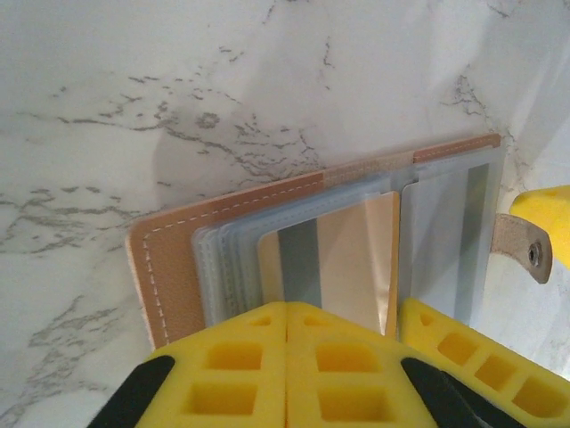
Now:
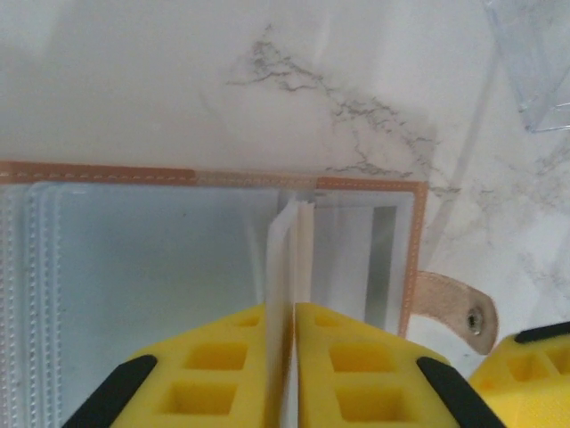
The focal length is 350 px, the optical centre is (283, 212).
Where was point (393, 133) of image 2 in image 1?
[510, 156]
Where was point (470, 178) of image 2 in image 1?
hidden
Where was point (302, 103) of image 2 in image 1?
[471, 125]
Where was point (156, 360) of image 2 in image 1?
on the gripper
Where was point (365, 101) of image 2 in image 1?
[502, 129]
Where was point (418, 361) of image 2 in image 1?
on the gripper
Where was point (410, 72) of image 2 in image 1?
[529, 111]
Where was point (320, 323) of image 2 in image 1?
on the gripper
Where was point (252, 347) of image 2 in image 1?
on the gripper
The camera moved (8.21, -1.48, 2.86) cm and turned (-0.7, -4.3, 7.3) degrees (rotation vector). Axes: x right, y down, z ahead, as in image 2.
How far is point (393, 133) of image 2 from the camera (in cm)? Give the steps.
In image 1: (510, 156)
Lens distortion: small
Without the rotation = (510, 156) rotated by (0.7, 4.3, -7.3) degrees = (540, 117)
Disparity in x = 540 - 393 = 147 px
Pixels from centre = 540 - 283 = 257 px
Depth = (focal length * move right - pixels from centre * move ahead) / disparity = (350 * 8.21 - 257 * 2.86) / 147 = (2873.5 - 735.02) / 147 = 2138.48 / 147 = 14.5 cm
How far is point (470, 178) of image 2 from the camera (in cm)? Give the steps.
In image 1: hidden, so can't triangulate
Depth by eye: about 17.8 cm
